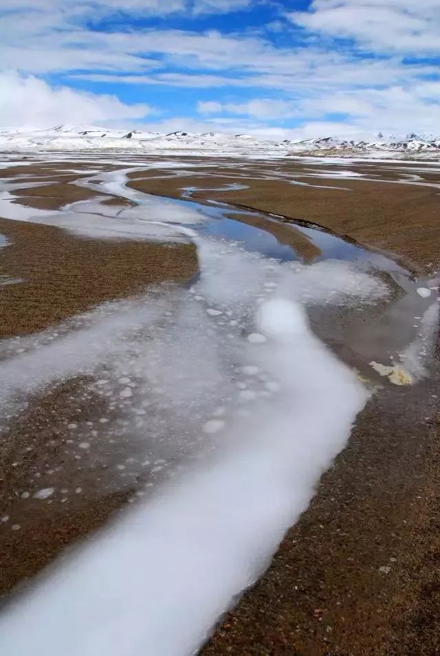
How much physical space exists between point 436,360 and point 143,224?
39.2ft

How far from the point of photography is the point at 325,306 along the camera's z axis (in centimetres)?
853

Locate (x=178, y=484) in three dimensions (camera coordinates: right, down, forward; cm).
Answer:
(-39, 148, 416)

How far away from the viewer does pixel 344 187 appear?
2811 cm

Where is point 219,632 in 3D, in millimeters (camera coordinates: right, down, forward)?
(-2, 2019, 2908)

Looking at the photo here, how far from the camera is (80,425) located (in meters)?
4.88

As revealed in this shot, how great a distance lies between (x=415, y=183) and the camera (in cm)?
3077

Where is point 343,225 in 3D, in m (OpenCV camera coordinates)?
(4.54, -3.77, 16.19)

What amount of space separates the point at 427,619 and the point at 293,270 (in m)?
8.61

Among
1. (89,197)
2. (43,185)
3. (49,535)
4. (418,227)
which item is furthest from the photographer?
(43,185)

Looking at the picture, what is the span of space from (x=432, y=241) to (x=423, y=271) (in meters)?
3.54

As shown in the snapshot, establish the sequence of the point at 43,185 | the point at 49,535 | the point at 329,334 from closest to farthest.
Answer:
the point at 49,535
the point at 329,334
the point at 43,185

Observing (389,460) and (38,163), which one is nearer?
(389,460)

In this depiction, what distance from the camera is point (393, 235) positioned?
14547 mm

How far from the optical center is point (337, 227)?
15.9 metres

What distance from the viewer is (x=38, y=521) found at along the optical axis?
3.72m

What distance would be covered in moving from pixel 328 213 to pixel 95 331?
1394cm

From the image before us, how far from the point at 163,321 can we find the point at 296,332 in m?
2.28

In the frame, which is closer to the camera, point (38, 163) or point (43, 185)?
point (43, 185)

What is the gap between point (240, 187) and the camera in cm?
2806

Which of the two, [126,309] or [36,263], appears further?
[36,263]

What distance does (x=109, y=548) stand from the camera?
139 inches

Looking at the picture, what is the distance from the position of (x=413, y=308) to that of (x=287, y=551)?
627cm
